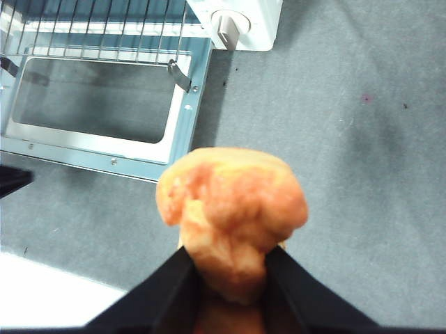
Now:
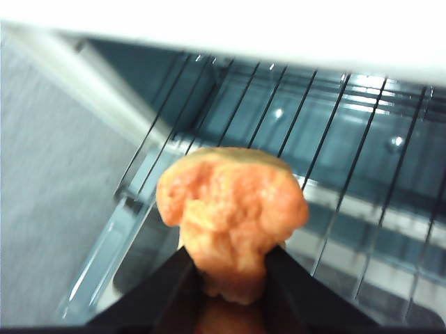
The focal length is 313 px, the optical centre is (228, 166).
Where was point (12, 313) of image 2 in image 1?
out of view
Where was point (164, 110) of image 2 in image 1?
[13, 0]
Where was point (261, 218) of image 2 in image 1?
moved
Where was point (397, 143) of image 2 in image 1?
out of view
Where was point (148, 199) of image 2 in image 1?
[21, 65]
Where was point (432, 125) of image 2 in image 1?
out of view
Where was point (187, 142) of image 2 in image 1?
[37, 21]
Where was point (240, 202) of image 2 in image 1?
moved
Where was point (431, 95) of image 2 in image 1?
out of view
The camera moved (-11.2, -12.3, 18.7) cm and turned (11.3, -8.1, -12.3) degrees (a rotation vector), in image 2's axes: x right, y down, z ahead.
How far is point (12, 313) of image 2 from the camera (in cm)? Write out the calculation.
Match in image 1: out of view, so can't triangulate
Estimated depth ≈ 32.8 cm
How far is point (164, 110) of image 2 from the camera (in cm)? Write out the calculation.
Match in image 1: (13, 0)
Lens distortion: small
Without the rotation = (13, 0) rotated by (-11.3, 8.1, 12.3) degrees = (114, 50)
Disparity in y = 50 - 110 = -60 px
Pixels from centre = 50 - 166 = -116 px
Depth = (focal length · move down - pixels from centre · move ahead) / disparity = (313 · (-12.3) - (-116) · 18.7) / (-60) = (-3849.9 - (-2169.2)) / (-60) = -1680.7 / (-60) = 28.0 cm
